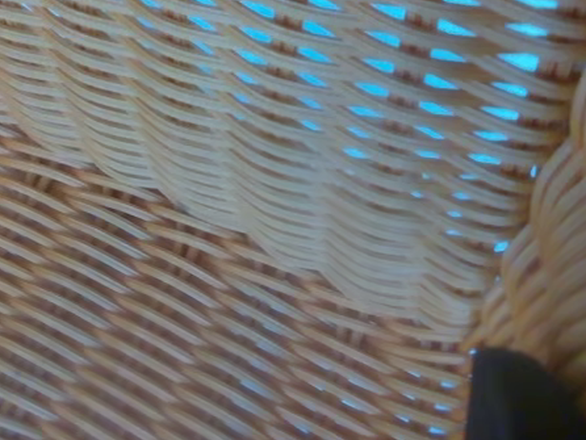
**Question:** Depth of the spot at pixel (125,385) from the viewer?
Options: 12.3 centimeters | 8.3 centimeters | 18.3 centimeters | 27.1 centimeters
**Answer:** 18.3 centimeters

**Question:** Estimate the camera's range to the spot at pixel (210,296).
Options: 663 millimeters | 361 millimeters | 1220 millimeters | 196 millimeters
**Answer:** 196 millimeters

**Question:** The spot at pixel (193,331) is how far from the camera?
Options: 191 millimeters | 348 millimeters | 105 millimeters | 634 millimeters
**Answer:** 191 millimeters

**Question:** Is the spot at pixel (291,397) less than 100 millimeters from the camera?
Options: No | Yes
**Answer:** No

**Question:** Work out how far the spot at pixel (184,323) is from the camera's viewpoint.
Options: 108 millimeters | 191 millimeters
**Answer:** 191 millimeters

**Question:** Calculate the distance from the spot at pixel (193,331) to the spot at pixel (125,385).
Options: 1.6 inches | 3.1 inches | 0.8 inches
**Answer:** 0.8 inches

